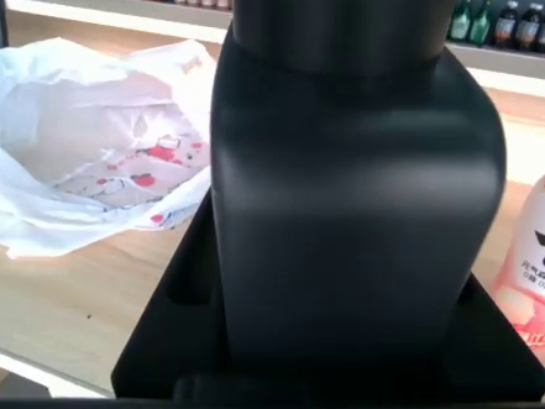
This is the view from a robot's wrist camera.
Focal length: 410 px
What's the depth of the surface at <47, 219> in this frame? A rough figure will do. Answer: Estimated at 43 centimeters.
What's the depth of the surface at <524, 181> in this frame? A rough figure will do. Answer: Estimated at 60 centimeters.
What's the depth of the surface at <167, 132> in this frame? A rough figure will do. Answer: Estimated at 64 centimeters.
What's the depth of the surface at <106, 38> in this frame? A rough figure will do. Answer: Estimated at 72 centimeters.
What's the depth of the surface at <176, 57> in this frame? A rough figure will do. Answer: Estimated at 52 centimeters.
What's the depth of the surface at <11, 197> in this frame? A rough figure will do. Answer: Estimated at 43 centimeters.
